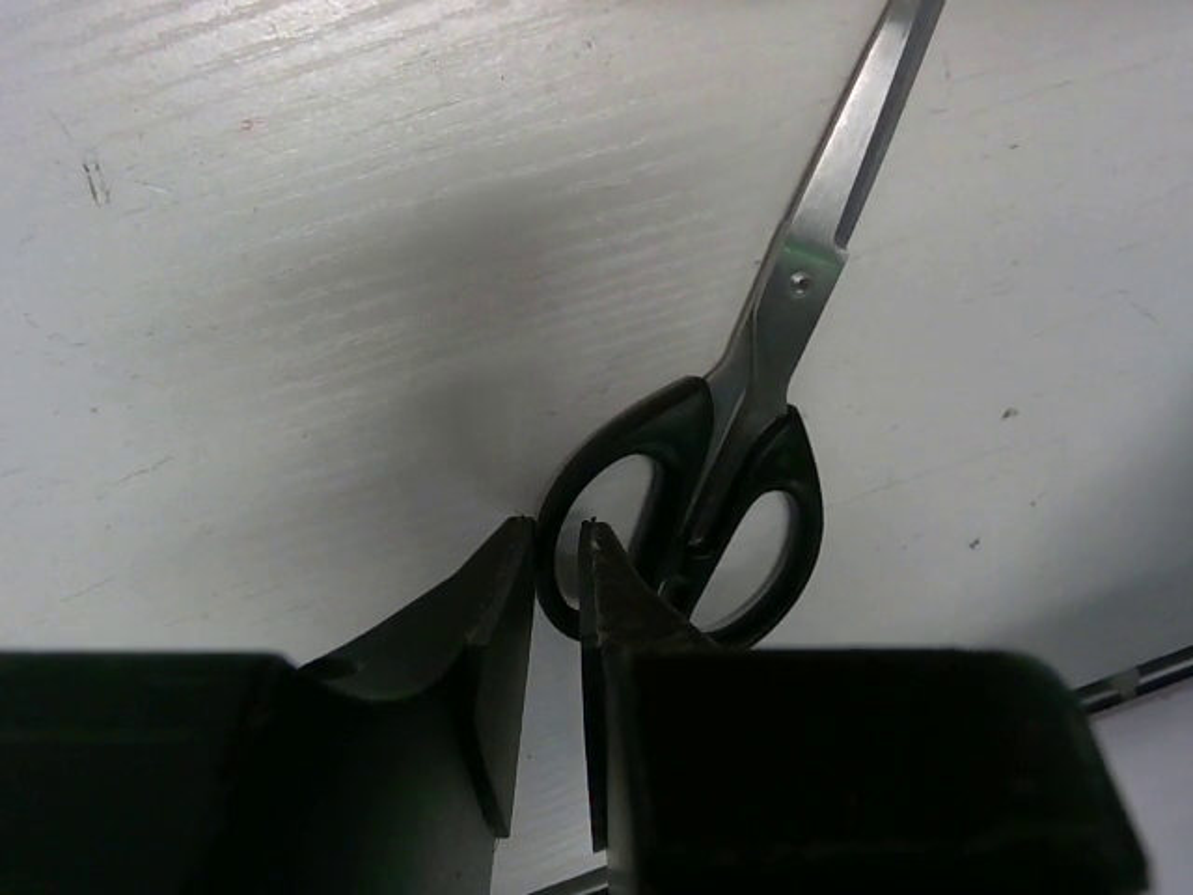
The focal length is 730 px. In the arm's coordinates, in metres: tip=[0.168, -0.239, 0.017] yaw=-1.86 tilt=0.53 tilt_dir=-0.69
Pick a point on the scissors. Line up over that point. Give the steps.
Scissors: pixel (722, 437)
Spot straight below the gripper: (550, 521)
Offset right in the picture ≈ 0.037 m
Offset up in the picture ≈ 0.017 m
Picture right, in the arm's axes = (cos(yaw), sin(yaw)) = (cos(-1.86), sin(-1.86)) = (-0.285, -0.958)
Picture up, in the arm's axes = (-sin(yaw), cos(yaw)) = (0.958, -0.285)
Move = offset right · picture right + offset up · picture up = 0.037 · (-0.285, -0.958) + 0.017 · (0.958, -0.285) = (0.006, -0.040) m
Target = tip + move = (0.168, -0.239) + (0.006, -0.040) = (0.174, -0.279) m
Length of the move = √(0.006² + (-0.040)²) = 0.040 m
Lined up to begin with (within 0.02 m)? 0.040 ≥ 0.02, so no
